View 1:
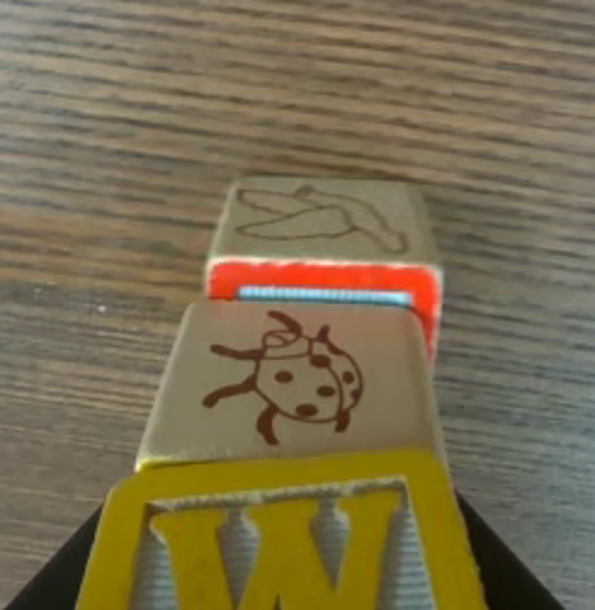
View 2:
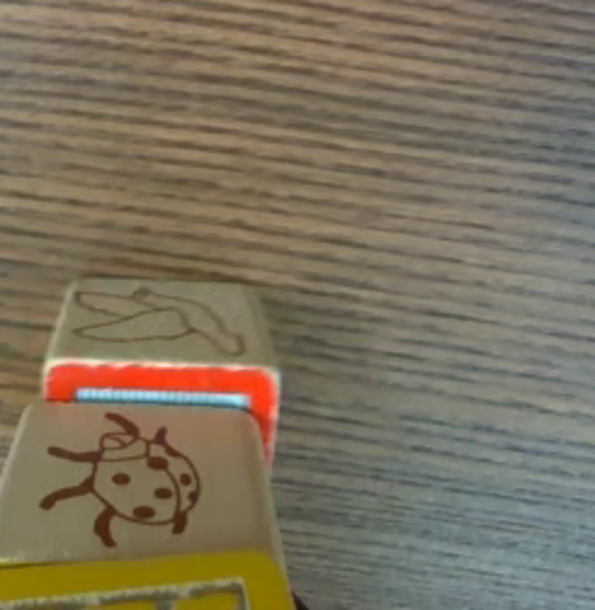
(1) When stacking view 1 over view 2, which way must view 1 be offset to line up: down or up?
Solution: Down.
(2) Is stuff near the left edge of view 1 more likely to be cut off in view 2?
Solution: Yes.
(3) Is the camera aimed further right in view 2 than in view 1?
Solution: Yes.
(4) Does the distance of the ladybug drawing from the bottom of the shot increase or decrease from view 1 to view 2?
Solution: Decrease.
